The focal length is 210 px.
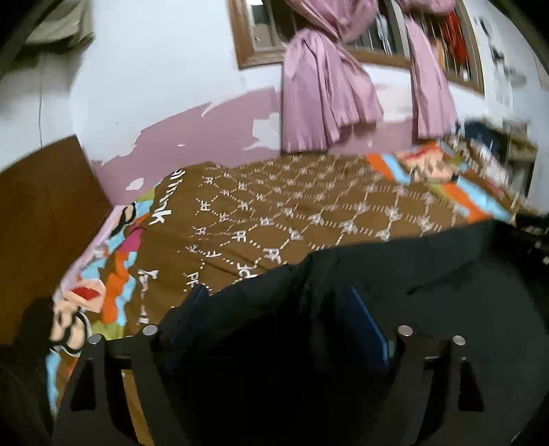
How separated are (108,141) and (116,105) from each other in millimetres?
184

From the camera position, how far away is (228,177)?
62.2cm

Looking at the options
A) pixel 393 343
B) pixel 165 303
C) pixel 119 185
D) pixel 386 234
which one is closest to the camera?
pixel 393 343

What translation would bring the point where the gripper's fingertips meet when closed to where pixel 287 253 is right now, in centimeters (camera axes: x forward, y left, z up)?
(21.4, -1.9, -0.1)

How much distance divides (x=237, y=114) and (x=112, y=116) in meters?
0.620

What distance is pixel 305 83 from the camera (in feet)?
2.238

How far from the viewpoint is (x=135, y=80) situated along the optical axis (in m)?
0.591

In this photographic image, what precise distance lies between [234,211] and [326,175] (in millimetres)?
328

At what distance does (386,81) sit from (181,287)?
115.1cm

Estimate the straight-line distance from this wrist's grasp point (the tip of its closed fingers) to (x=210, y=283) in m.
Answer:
0.204

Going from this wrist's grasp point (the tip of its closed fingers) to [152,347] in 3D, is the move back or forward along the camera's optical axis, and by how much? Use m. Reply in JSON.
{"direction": "back", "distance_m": 0.068}

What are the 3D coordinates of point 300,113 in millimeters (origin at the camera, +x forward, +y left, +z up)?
(760, -102, 479)

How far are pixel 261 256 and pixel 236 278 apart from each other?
0.057m

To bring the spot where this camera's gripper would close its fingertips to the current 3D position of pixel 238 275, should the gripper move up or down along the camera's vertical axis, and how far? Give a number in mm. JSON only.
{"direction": "down", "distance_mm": 30}

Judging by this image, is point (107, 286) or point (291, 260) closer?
point (291, 260)

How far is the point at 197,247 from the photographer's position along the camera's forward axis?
0.379 meters

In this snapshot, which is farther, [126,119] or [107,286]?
[126,119]

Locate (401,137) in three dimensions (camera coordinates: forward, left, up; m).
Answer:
(0.893, -0.669, 0.500)

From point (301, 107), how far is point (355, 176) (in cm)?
41.3

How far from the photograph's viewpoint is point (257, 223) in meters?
0.408

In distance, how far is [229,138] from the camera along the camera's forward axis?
2.730 ft

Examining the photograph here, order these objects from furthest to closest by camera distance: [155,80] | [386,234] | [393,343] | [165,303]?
[155,80], [386,234], [165,303], [393,343]

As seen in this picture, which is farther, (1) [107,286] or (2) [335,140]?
(2) [335,140]

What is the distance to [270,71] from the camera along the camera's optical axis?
2.267ft

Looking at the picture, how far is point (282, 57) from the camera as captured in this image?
2.150 feet

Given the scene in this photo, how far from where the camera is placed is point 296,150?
2.768ft

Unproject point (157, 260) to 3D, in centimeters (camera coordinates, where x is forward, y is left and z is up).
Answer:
(40.2, 25.5, -6.3)
